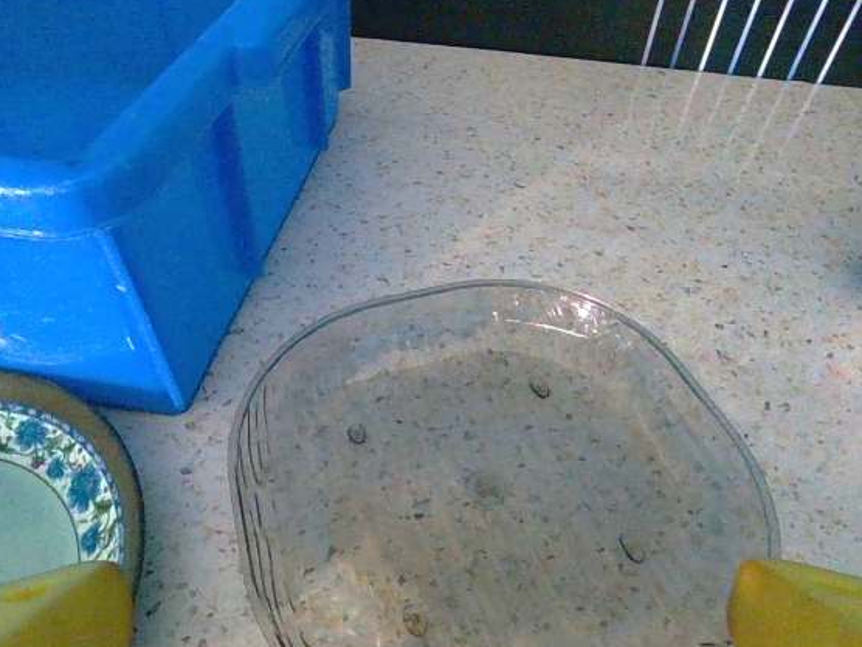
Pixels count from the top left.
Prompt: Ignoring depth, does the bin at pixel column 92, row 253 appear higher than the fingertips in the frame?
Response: yes

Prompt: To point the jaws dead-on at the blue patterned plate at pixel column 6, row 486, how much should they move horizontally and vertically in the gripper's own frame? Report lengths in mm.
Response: 126 mm to the left; 40 mm down

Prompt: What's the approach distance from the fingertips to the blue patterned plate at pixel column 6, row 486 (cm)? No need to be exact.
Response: 8 cm

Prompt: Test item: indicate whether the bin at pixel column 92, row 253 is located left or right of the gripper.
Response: left

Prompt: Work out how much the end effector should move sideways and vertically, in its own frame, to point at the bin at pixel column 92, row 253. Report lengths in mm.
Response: 79 mm to the left; 34 mm up

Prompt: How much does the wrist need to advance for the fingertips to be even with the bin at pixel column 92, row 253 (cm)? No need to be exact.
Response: 7 cm

